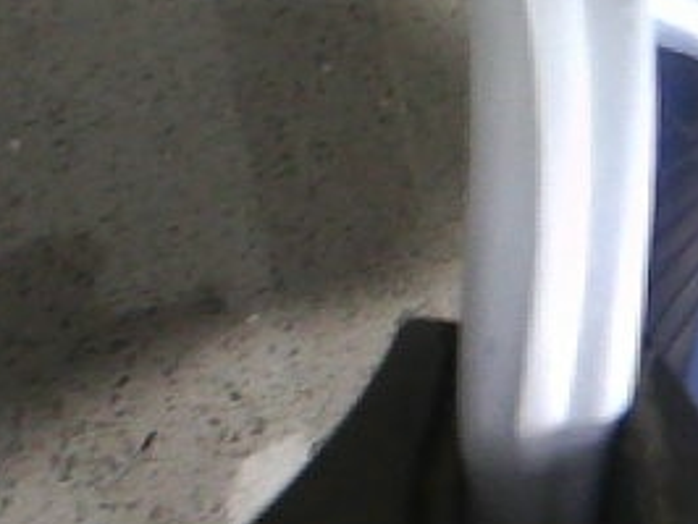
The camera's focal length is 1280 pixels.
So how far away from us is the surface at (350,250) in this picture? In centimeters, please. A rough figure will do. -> 42 centimetres.
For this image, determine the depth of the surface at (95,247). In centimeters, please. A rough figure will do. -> 32 centimetres.
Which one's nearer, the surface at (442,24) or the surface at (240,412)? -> The surface at (240,412).
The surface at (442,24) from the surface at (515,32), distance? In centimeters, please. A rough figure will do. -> 39 centimetres.
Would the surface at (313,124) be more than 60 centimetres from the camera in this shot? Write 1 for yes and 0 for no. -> 0
